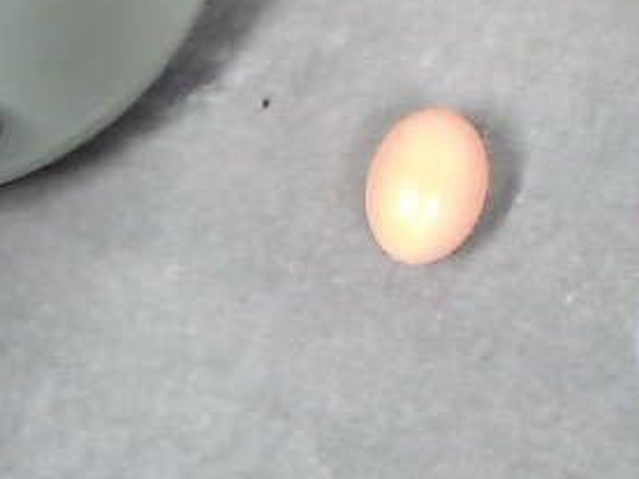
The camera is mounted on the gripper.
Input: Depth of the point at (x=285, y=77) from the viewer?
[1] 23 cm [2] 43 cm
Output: 2
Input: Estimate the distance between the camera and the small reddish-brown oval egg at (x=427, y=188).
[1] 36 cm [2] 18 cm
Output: 1
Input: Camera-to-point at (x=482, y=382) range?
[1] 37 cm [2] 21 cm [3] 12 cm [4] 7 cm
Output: 1
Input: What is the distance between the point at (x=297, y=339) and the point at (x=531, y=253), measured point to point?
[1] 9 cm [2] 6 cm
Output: 1
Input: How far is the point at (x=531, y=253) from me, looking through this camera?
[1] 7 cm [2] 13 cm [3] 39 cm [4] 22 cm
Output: 3
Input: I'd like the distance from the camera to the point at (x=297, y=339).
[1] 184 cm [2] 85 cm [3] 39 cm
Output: 3
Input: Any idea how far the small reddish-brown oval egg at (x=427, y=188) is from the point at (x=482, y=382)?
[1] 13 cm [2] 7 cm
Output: 2
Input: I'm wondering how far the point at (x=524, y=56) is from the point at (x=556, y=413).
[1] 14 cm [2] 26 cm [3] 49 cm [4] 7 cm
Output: 1
